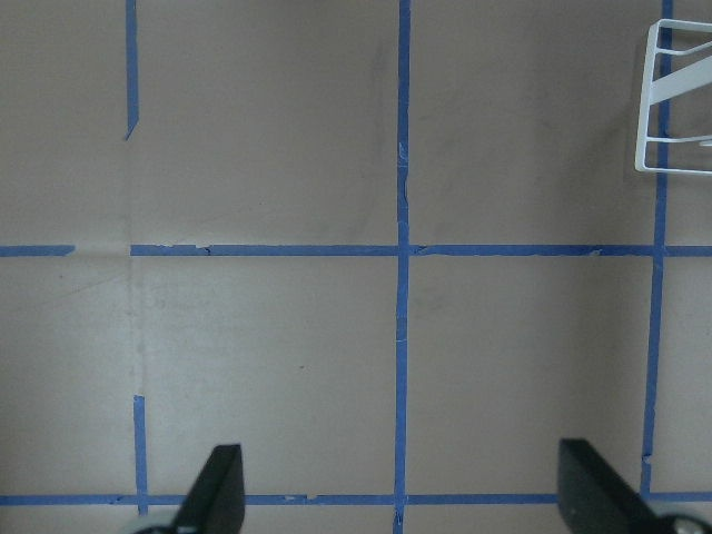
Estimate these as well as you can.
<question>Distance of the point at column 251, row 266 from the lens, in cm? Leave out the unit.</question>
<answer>47.7</answer>
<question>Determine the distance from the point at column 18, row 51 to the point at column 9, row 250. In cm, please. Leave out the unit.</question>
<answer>18.0</answer>
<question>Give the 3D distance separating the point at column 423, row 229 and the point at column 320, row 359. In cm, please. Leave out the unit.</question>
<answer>15.5</answer>
